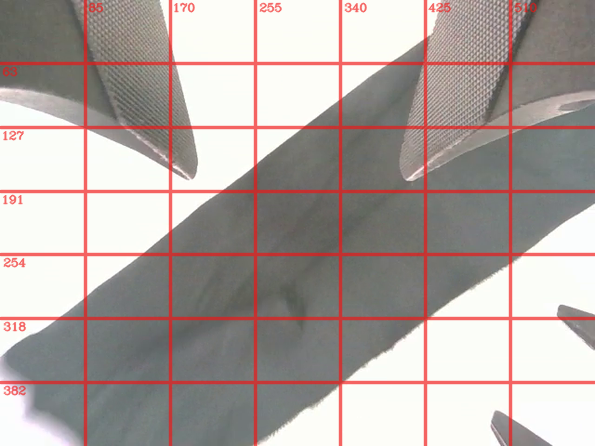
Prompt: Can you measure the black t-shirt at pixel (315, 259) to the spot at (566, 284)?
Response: approximately 253 mm

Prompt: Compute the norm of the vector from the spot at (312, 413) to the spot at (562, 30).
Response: approximately 373 mm

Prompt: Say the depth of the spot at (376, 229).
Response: approximately 354 mm

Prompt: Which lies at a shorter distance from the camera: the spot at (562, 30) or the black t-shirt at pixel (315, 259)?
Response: the spot at (562, 30)

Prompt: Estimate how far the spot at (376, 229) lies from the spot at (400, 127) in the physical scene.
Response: approximately 101 mm

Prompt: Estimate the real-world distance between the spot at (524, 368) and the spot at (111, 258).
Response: approximately 423 mm

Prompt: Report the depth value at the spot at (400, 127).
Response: approximately 352 mm

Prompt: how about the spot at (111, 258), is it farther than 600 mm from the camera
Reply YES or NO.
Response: NO

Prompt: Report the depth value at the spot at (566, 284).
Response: approximately 361 mm

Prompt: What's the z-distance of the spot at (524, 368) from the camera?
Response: approximately 362 mm

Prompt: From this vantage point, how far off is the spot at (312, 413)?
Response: approximately 358 mm

